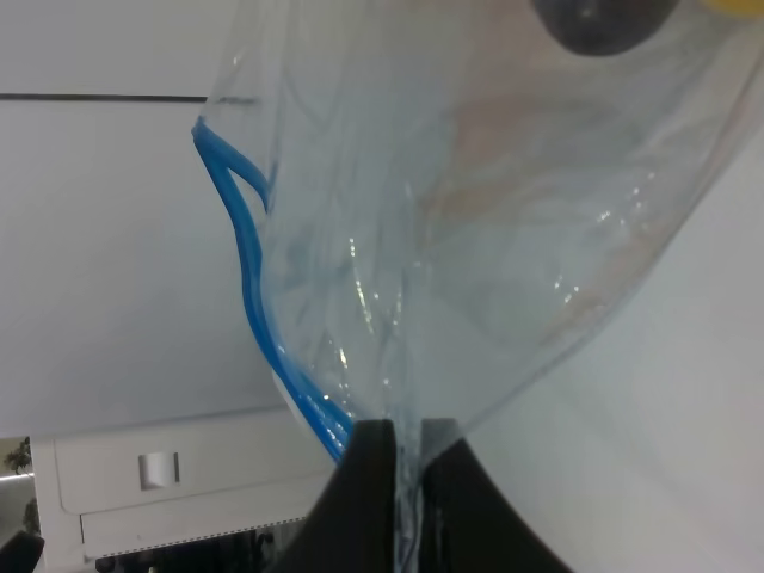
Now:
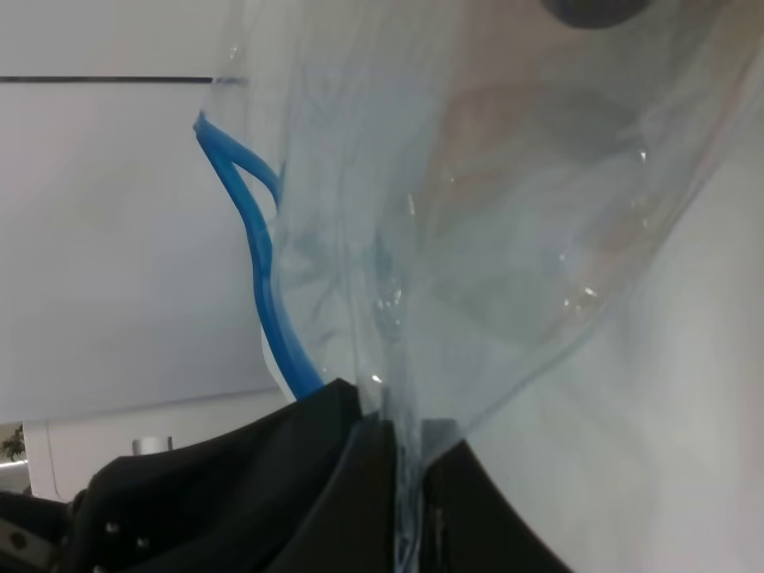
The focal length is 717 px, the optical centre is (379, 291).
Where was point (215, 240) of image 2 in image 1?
[226, 257]
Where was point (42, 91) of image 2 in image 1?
[60, 108]
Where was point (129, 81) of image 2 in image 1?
[146, 100]
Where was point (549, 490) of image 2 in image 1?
[559, 516]
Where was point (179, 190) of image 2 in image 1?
[192, 207]
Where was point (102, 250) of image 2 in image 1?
[114, 265]
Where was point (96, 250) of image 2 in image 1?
[108, 265]
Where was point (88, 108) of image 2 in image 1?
[105, 125]
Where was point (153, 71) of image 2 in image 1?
[170, 90]
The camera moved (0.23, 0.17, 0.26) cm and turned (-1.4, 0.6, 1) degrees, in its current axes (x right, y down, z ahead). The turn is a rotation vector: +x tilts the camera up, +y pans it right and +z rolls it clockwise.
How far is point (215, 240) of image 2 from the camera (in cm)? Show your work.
Same point in image 1: (226, 257)
Lens distortion: small
Without the rotation = (226, 257) rotated by (1.4, -0.6, -1) degrees = (217, 242)
Shift in x = 217 − 215 = 2 px, too small to triangulate
Depth ≈ 93.7 cm
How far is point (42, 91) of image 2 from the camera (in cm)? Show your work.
Same point in image 1: (60, 108)
Lens distortion: small
Without the rotation = (60, 108) rotated by (1.4, -0.6, -1) degrees = (46, 94)
Shift in x = 46 − 42 = 4 px, too small to triangulate
Depth ≈ 79.6 cm
